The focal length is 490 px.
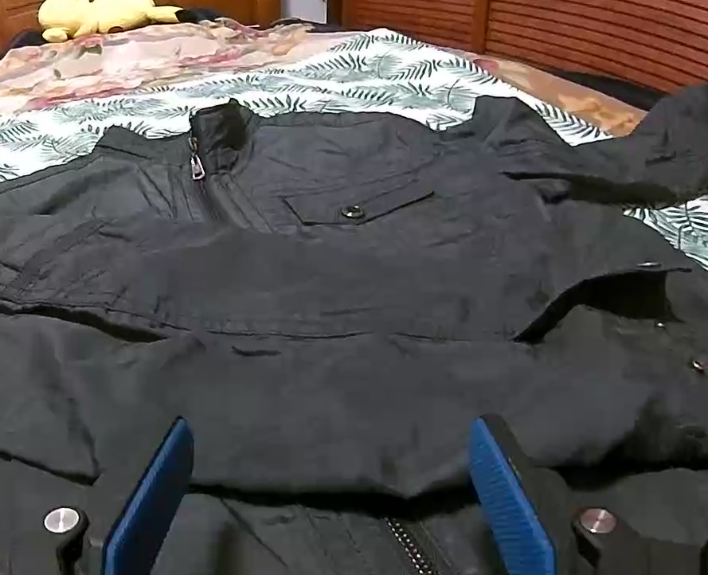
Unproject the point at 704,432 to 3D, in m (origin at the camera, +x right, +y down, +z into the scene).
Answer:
(0.132, 0.052, 0.145)

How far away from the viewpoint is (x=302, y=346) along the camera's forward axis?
8.14 inches

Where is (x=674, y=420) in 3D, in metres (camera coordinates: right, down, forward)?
(0.117, 0.047, 0.147)

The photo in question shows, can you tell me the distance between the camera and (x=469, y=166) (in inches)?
15.23

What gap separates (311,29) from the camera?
134.3 cm

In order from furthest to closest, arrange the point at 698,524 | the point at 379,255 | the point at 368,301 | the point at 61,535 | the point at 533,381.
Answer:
the point at 379,255 > the point at 368,301 > the point at 533,381 > the point at 698,524 > the point at 61,535

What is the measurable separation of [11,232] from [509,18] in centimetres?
104.0

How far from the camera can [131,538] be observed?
0.071 meters

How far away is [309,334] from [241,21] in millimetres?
1740

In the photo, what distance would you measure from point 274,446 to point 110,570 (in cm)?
10.0

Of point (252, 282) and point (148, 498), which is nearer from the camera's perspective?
point (148, 498)

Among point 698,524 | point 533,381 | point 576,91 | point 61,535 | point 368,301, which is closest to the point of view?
point 61,535

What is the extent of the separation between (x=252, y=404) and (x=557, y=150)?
0.350 m

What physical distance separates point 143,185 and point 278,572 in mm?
326

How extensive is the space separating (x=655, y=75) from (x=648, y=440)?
32.34 inches

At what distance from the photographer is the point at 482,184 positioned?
1.192 feet

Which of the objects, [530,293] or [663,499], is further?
[530,293]

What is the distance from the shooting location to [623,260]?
27.7 cm

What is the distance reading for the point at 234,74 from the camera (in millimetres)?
809

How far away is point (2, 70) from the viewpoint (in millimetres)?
994

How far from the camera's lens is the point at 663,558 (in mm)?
66

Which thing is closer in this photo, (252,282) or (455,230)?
(252,282)

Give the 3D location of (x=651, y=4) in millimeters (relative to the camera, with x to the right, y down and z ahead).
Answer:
(523, -497, 642)
